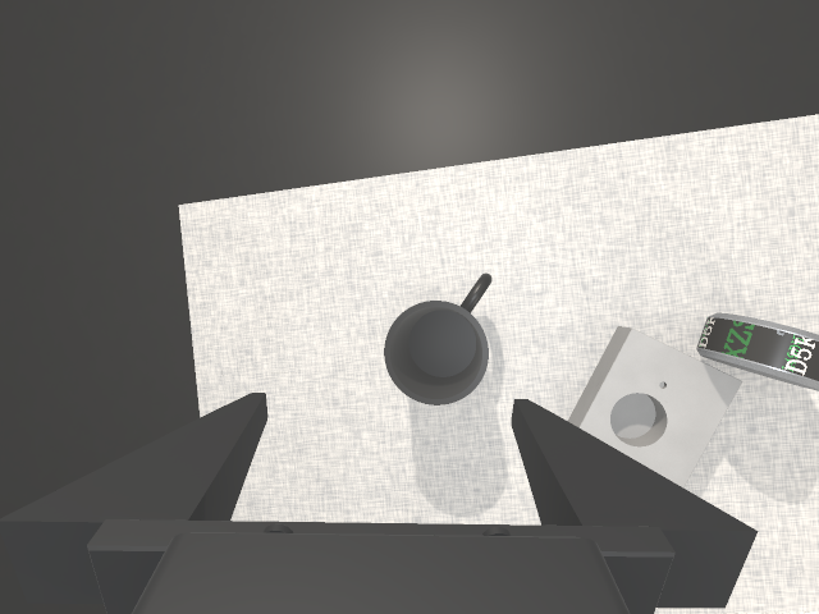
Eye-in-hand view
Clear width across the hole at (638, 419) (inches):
1.7
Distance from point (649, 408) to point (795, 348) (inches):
4.5
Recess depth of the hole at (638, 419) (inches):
0.9
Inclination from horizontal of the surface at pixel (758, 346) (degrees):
36
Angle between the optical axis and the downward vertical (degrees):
7
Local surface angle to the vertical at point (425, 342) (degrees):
90
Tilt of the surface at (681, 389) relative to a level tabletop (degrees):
0
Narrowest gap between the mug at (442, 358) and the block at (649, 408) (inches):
3.6
